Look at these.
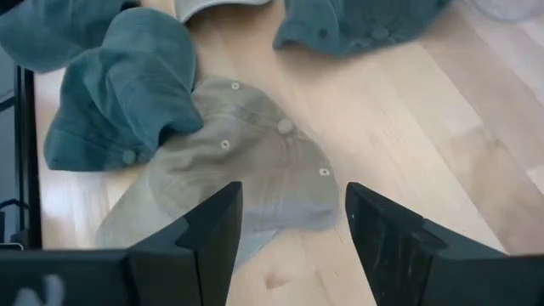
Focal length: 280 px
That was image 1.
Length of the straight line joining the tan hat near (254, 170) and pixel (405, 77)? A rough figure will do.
~176mm
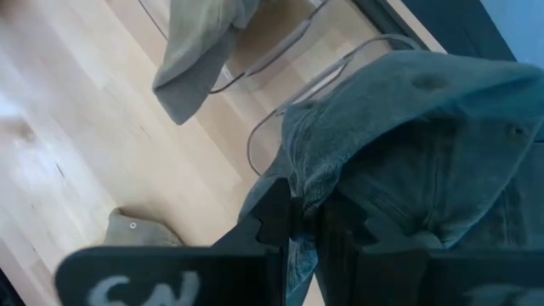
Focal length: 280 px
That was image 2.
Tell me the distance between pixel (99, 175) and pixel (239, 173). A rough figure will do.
~228mm
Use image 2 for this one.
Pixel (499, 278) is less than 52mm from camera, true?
yes
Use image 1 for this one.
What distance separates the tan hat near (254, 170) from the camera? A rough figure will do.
~244mm
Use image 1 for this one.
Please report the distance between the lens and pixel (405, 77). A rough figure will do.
~272mm
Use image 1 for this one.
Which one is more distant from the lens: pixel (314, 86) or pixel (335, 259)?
pixel (314, 86)
